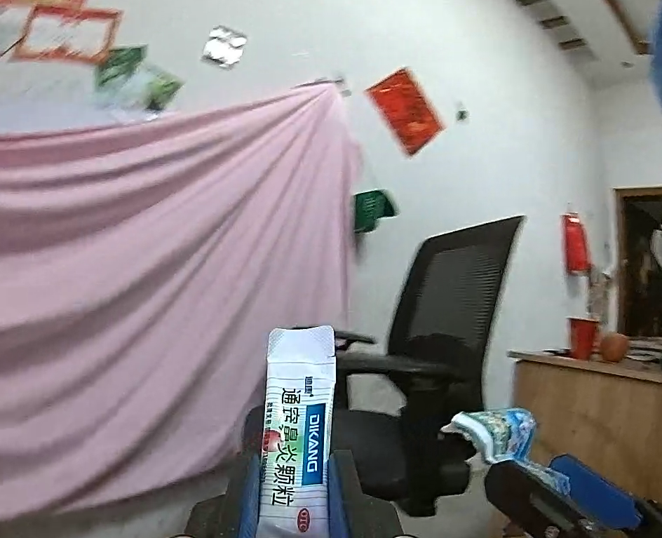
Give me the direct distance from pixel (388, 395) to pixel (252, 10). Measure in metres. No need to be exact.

1.43

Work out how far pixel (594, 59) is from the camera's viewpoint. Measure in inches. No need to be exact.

125

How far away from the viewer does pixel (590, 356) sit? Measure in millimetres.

743

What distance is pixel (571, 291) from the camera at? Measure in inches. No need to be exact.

103

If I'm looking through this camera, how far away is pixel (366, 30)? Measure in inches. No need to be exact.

63

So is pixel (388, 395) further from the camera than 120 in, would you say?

no

